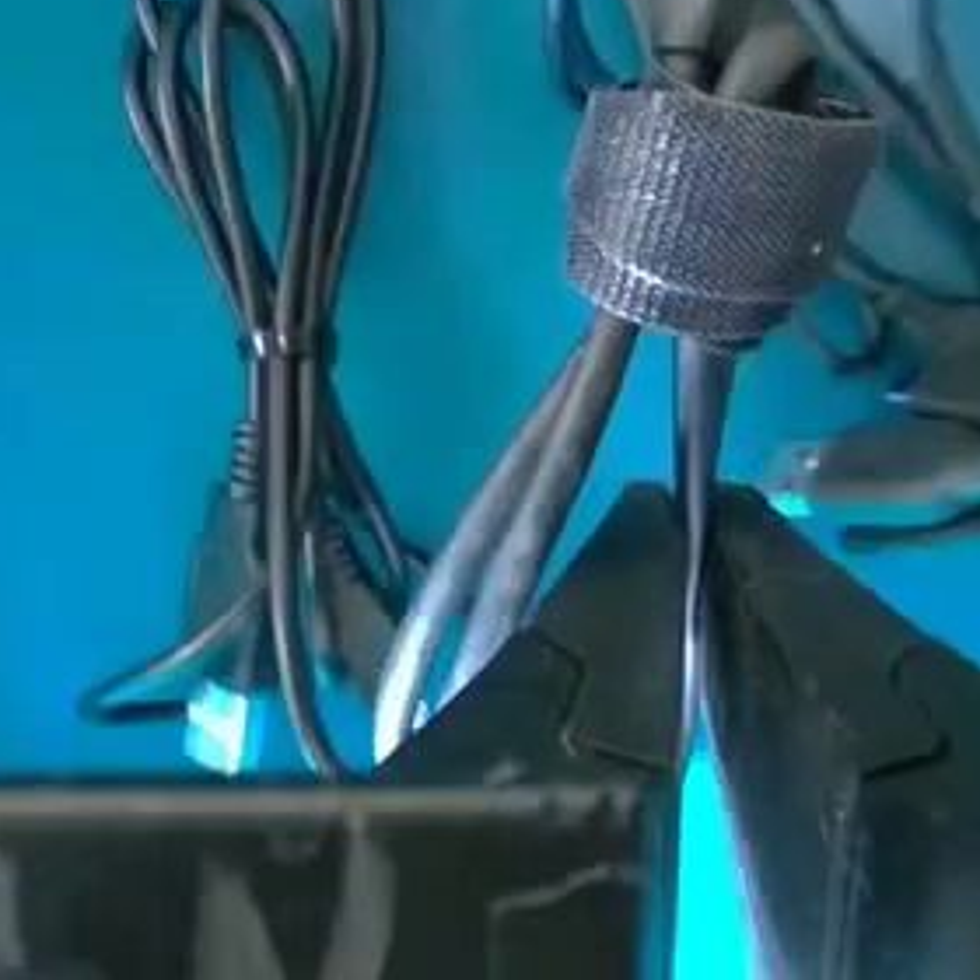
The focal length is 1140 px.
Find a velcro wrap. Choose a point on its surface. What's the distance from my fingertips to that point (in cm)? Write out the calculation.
Where the fingertips would meet: at (708, 559), depth ≈ 11.0 cm
Velcro wrap: at (715, 180), depth ≈ 7.9 cm
Forward = object depth - fingertip depth = 7.9 - 11.0 = -3.1 cm
Right of the fingertips ≈ -0.2 cm
Down from the fingertips ≈ -3.2 cm
Straight-line distance = √(forward² + right² + down²) = √((-3.1)² + (-0.2)² + (-3.2)²) = 4.5 cm
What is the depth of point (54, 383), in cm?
16.7
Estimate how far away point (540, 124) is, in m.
0.169
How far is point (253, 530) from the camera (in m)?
0.153
